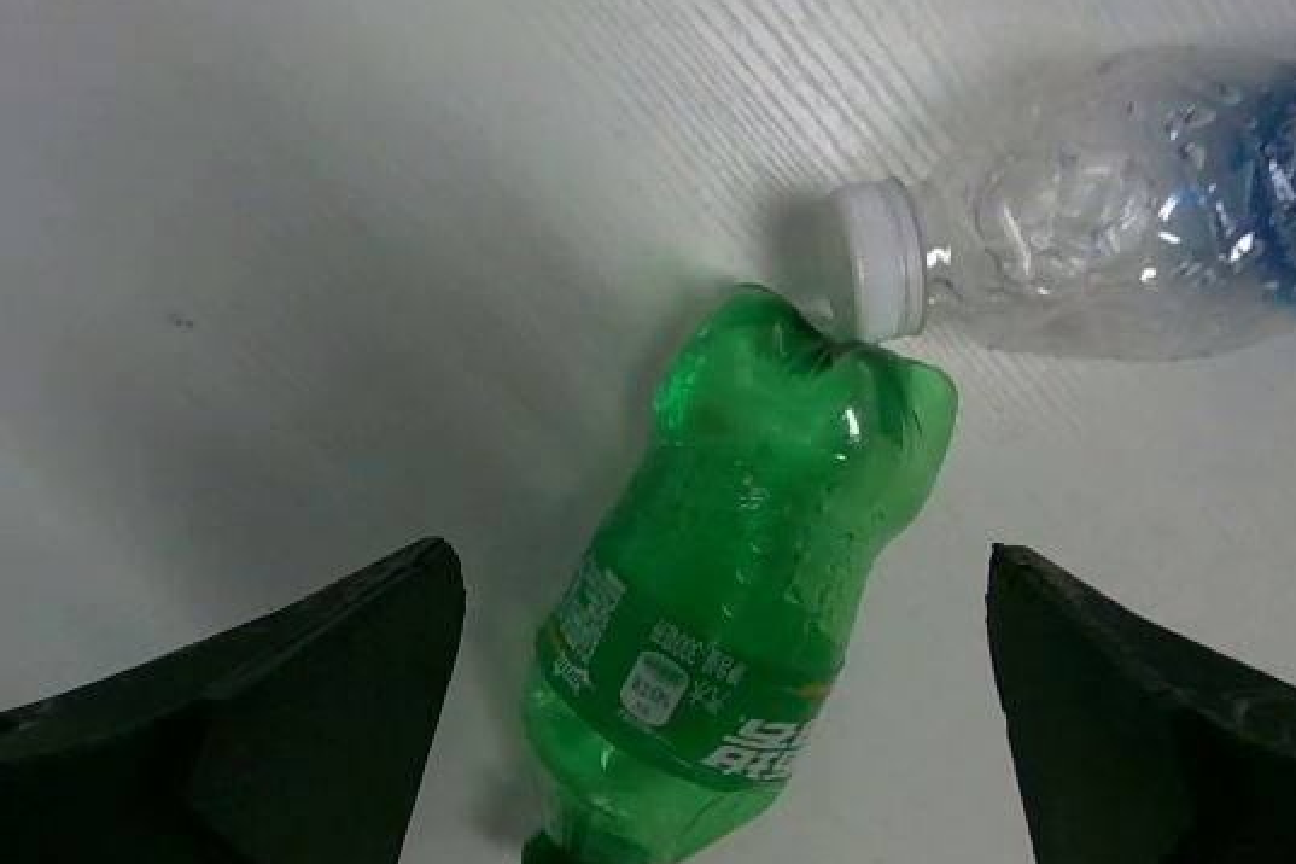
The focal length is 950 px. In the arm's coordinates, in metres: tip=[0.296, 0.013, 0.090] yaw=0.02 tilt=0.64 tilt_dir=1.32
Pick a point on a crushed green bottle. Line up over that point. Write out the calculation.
Crushed green bottle: pixel (693, 640)
Where the gripper would land: (692, 496)
Gap right in the image ~ -0.002 m
Gap up in the image ~ -0.026 m
Image right, in the arm's axes = (cos(yaw), sin(yaw)) = (cos(0.02), sin(0.02)) = (1.000, 0.020)
Image up, in the arm's axes = (-sin(yaw), cos(yaw)) = (-0.020, 1.000)
Move = gap right * image right + gap up * image up = -0.002 * (1.000, 0.020) + (-0.026) * (-0.020, 1.000) = (-0.001, -0.026) m
Target = tip + move = (0.296, 0.013) + (-0.001, -0.026) = (0.295, -0.013) m
Distance to move = sqrt((-0.001)**2 + (-0.026)**2) = 0.026 m
Lined up to begin with (within 0.02 m)? 0.026 >= 0.02, so no
